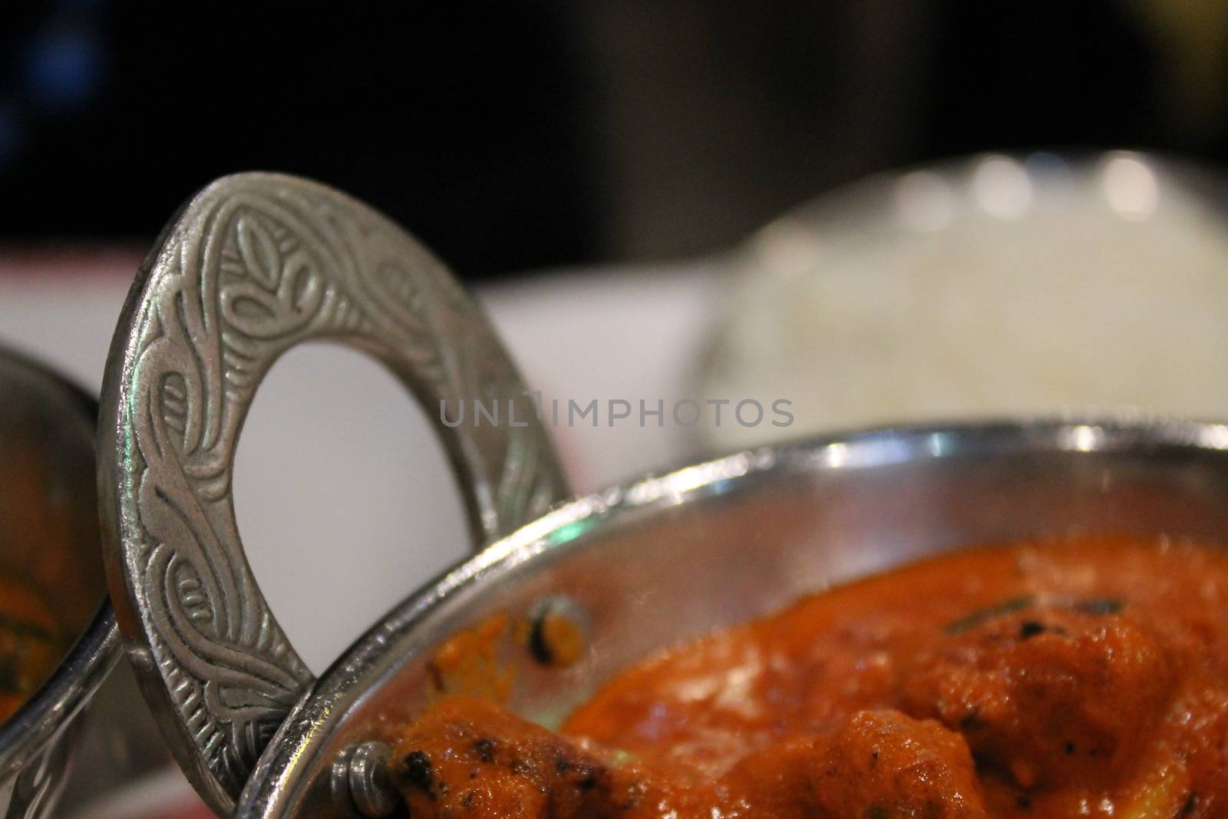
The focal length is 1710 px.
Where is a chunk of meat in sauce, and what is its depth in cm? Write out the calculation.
Position in the image: (1049, 691)
Edge pixels: (902, 687), (1172, 699)
Size in the image = √((1172 − 902)² + (699 − 687)²) = 270 px
Physical size ≈ 3.6 cm
Depth = focal length × physical size ÷ size in the image = 1710 × 3.6 ÷ 270 = 22.8 cm
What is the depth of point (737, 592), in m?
0.27
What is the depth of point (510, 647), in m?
0.25
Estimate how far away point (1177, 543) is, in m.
0.28
